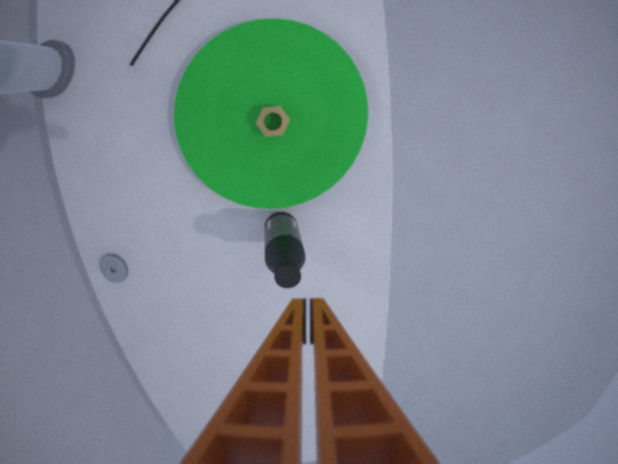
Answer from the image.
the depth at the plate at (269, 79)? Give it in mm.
approximately 392 mm
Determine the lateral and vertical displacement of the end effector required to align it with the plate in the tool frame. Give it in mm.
left by 50 mm and up by 143 mm
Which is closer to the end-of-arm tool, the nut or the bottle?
the bottle
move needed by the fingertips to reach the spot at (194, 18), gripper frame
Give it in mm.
left by 152 mm, up by 237 mm and forward by 310 mm
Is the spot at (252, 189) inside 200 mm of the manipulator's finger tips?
no
